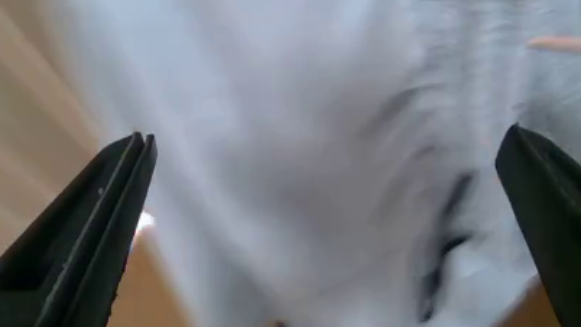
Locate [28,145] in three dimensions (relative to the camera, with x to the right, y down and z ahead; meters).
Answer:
(-0.634, -0.044, 1.146)

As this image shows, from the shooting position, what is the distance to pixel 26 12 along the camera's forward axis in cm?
87.9

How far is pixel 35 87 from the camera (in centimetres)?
103.0

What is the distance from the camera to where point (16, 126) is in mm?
1096

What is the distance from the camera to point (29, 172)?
3.969 feet

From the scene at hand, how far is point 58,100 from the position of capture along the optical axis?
41.79 inches

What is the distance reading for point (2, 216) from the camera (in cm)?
132.0

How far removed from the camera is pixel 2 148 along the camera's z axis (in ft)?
3.684

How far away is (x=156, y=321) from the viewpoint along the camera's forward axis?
1320 millimetres

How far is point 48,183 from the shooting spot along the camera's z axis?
1259 millimetres
